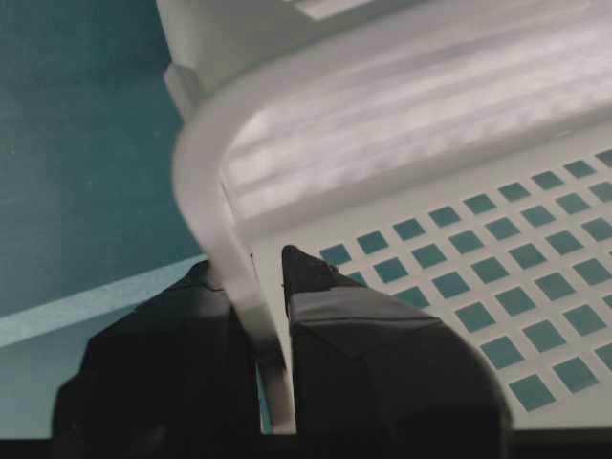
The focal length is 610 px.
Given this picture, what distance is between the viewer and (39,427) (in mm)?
255

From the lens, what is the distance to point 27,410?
0.818 feet

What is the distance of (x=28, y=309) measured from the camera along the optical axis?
8.94 inches

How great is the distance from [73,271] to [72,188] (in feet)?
0.110

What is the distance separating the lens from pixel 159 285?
0.237m

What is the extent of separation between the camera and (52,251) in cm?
21.8

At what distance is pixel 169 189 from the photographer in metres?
0.221

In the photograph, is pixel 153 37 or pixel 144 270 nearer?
pixel 153 37

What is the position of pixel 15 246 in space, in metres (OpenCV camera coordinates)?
(-0.097, 0.007, 0.212)

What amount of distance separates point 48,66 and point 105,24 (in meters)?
0.022

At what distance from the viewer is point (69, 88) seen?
0.194m

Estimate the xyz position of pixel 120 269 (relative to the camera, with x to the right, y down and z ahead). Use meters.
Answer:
(-0.065, 0.016, 0.230)

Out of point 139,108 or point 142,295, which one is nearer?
point 139,108

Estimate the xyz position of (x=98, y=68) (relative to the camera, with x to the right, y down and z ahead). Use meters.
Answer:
(-0.062, -0.051, 0.193)

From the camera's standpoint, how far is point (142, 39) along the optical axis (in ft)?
0.634

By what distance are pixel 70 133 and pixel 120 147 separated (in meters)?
0.017

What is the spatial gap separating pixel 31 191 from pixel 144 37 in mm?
65

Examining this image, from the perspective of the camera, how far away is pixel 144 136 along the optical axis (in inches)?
8.21

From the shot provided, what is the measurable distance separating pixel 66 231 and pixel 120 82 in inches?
2.27

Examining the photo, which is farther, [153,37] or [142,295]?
[142,295]
